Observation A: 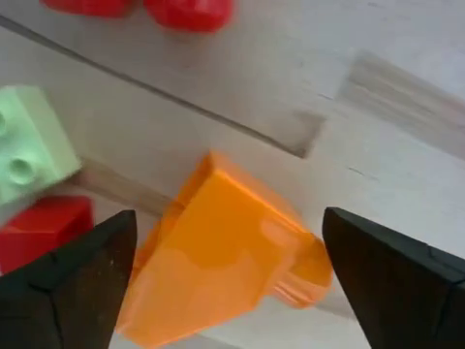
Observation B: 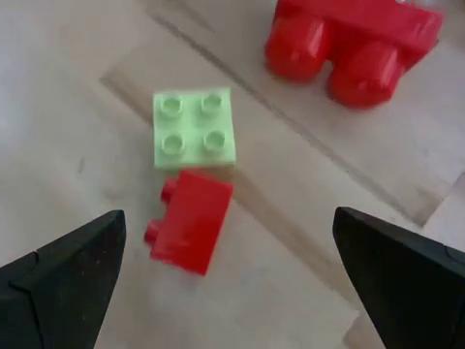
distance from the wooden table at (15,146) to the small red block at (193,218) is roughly 9.8 centimetres
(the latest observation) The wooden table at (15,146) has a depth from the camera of 13.7 centimetres.
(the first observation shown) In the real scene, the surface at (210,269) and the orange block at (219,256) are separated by 0.5 centimetres, point to point.
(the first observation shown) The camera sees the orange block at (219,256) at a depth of 9.3 centimetres.
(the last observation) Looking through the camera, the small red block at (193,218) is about 10.3 centimetres away.
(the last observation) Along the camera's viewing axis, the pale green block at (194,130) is 12.3 centimetres out.
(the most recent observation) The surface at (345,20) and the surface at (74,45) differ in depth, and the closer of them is the surface at (345,20).
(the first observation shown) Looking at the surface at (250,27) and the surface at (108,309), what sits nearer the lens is the surface at (108,309).
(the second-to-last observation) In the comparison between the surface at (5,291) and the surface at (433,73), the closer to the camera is the surface at (5,291).
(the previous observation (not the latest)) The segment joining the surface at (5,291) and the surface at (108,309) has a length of 3.1 centimetres.
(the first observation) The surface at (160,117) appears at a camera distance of 11.2 centimetres.
